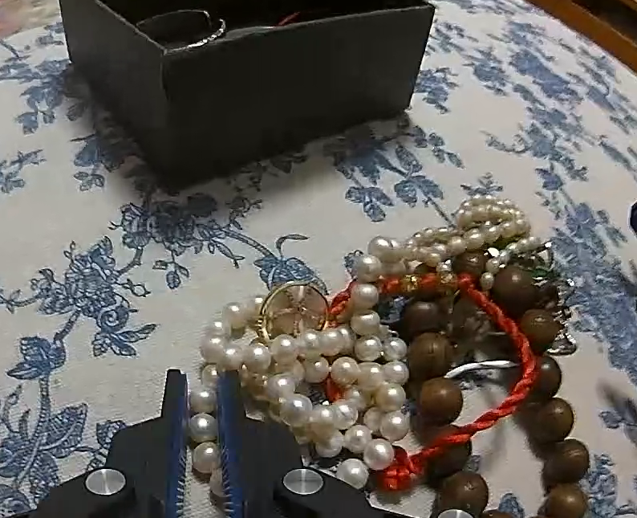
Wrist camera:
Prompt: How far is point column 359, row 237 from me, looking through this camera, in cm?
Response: Roughly 17.5 centimeters.

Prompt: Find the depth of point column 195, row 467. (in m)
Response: About 0.114 meters.

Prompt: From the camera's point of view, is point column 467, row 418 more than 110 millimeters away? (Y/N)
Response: Y

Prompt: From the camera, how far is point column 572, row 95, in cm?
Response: It's roughly 29.9 centimeters from the lens.

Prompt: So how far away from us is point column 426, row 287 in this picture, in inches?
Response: Approximately 5.6 inches.

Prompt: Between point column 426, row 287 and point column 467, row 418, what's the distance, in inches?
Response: Roughly 1.6 inches in a straight line.

